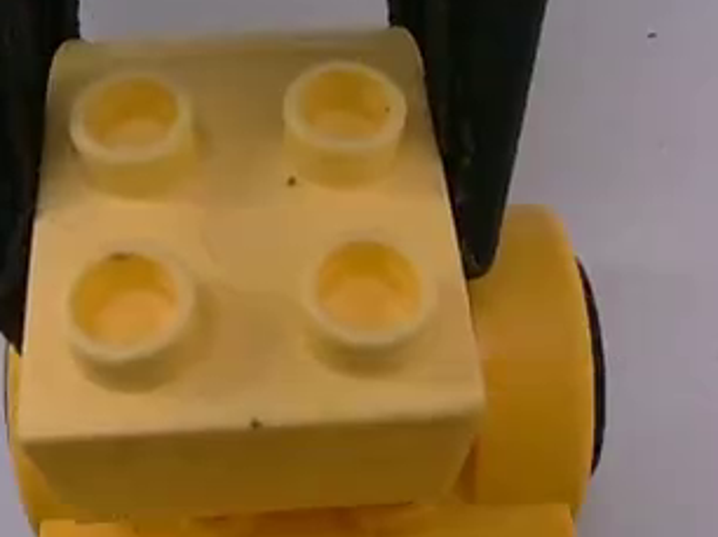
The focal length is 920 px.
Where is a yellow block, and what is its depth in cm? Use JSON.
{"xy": [249, 343], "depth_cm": 6.5}
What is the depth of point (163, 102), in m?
0.073
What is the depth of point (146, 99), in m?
0.074
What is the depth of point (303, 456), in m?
0.066
